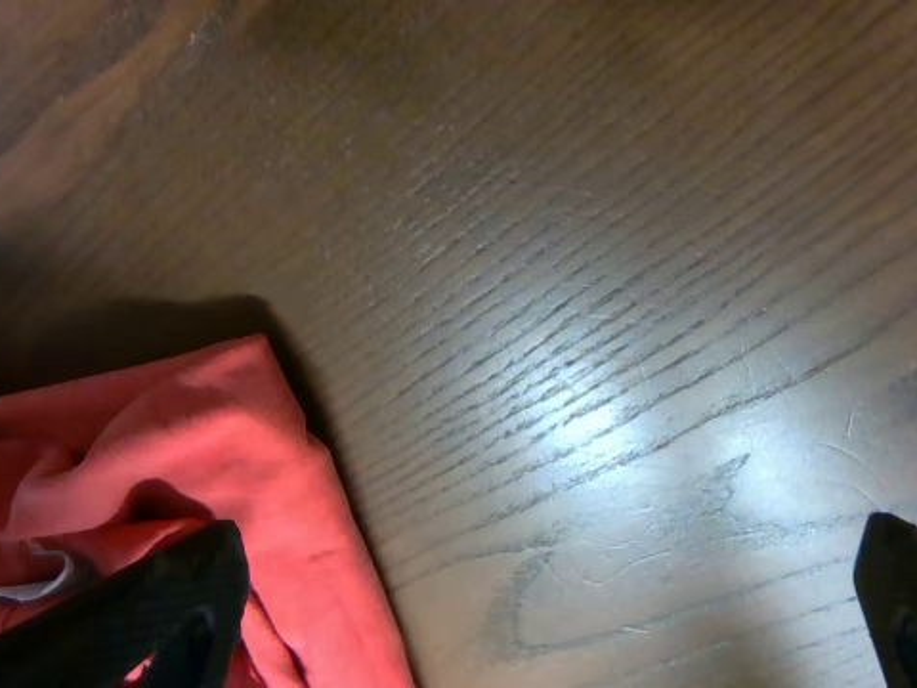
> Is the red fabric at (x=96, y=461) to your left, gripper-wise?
Yes.
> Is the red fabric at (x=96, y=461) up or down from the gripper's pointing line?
Down.
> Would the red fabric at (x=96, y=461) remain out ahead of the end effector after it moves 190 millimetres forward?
No.
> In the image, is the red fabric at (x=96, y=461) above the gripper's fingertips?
Yes.
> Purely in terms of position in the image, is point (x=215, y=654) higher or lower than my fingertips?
Lower.
